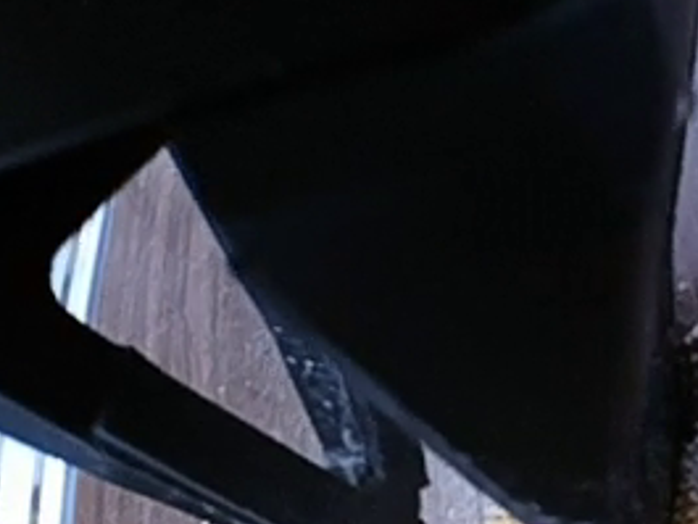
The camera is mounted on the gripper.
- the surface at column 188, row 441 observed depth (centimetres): 8.1
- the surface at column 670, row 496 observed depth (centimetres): 8.4
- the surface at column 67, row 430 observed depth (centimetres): 7.1
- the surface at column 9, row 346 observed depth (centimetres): 6.8
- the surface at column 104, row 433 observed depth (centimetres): 7.4
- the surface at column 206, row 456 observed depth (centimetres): 8.3
